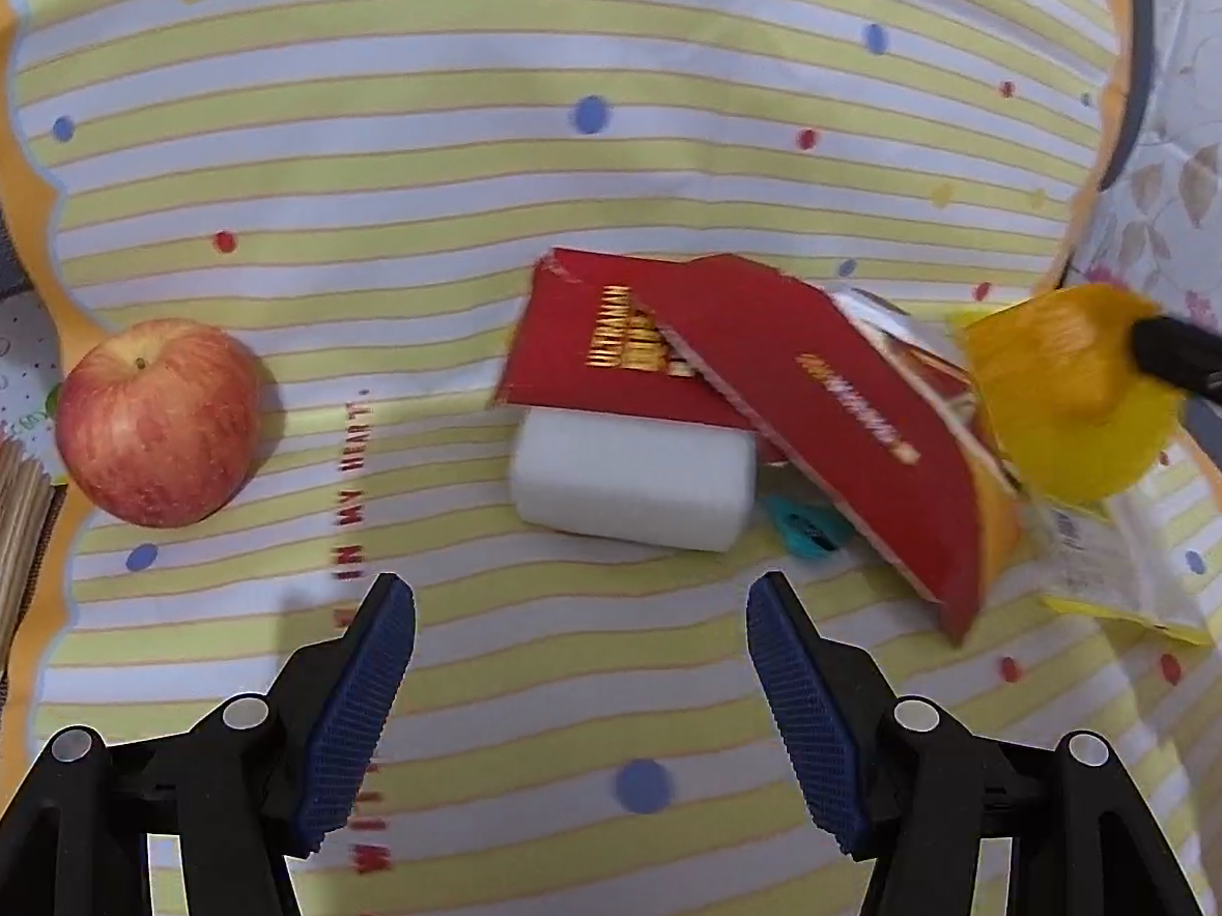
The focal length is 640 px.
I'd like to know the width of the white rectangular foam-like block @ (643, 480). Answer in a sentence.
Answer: The span of the white rectangular foam-like block @ (643, 480) from edge to edge is 37 mm.
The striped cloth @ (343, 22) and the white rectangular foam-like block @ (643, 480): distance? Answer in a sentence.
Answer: The striped cloth @ (343, 22) and the white rectangular foam-like block @ (643, 480) are 172 mm apart.
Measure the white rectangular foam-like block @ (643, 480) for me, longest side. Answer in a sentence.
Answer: The span of the white rectangular foam-like block @ (643, 480) along its longest direction is 72 mm.
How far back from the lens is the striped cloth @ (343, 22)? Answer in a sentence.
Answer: The range from the camera to the striped cloth @ (343, 22) is 163 mm.
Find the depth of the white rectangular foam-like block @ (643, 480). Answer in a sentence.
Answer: From the viewpoint of this photo, the white rectangular foam-like block @ (643, 480) is 183 mm away.
